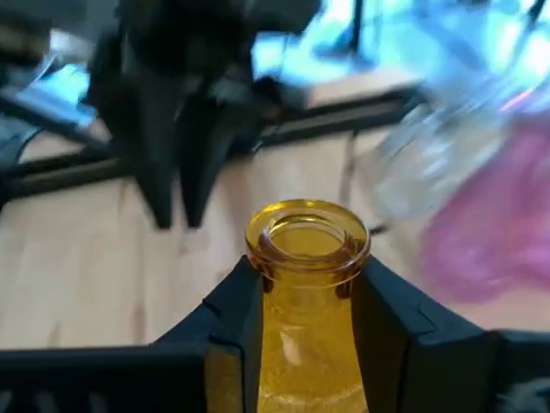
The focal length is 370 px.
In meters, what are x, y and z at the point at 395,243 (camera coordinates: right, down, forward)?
(0.155, 0.048, 0.480)

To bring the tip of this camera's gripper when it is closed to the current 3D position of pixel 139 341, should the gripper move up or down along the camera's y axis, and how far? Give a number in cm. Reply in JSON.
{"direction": "down", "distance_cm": 13.4}

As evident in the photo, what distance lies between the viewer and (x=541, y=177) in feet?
0.733

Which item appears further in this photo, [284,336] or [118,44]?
[118,44]

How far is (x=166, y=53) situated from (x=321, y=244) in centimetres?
12.7

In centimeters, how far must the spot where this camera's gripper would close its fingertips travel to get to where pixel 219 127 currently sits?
11.6

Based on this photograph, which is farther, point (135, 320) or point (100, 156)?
point (100, 156)

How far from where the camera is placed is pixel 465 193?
9.85 inches

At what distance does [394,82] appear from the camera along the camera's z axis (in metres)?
0.708

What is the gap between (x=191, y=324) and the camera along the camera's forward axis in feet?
0.215

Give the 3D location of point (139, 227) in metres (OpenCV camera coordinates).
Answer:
(-0.196, 0.031, 0.532)

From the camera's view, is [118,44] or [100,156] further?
[100,156]

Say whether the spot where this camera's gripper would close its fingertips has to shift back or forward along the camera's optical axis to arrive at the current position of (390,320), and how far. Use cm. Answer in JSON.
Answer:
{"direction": "back", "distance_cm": 4.0}

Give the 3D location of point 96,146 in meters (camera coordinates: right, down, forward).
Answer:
(-0.266, -0.090, 0.548)

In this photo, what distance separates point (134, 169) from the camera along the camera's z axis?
18.5cm

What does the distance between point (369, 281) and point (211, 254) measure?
1.385ft

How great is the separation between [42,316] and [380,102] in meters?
0.614

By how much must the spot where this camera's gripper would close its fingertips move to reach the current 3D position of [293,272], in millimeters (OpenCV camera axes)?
(-5, -3, -22)

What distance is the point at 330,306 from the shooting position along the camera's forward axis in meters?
0.092

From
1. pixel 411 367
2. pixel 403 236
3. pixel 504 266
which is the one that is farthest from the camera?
pixel 403 236

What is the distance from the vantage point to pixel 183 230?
52.1 centimetres

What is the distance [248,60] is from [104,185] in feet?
1.560

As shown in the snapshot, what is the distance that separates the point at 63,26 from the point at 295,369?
0.156 metres

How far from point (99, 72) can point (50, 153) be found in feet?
1.859

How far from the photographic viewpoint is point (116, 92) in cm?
17.3

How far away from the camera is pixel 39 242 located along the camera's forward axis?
525mm

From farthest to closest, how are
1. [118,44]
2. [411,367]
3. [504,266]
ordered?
[504,266]
[118,44]
[411,367]
